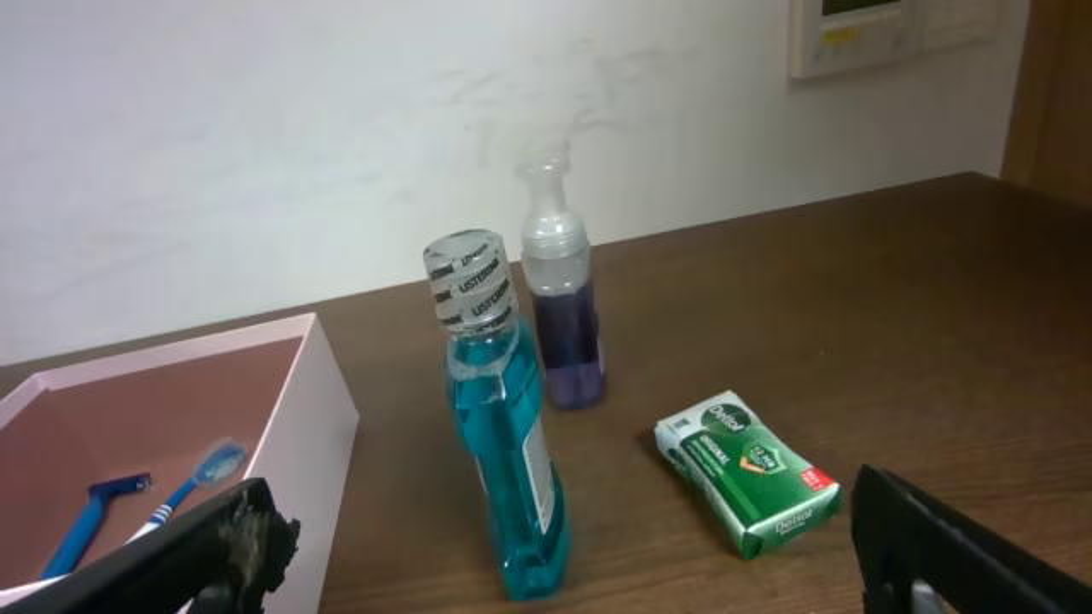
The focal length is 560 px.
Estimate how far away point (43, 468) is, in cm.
35.9
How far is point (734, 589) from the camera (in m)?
0.26
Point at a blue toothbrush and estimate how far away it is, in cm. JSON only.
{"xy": [226, 457], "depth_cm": 39.4}
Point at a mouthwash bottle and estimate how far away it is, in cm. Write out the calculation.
Pixel: (495, 381)
Opposite edges: (458, 422), (539, 407)
Size in pixels = √((539 − 458)² + (422 − 407)²) = 82 px
Actual size ≈ 3.3 cm
Distance = focal length × actual size ÷ size in pixels = 560 × 3.3 ÷ 82 = 22.5 cm
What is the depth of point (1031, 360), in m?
0.36
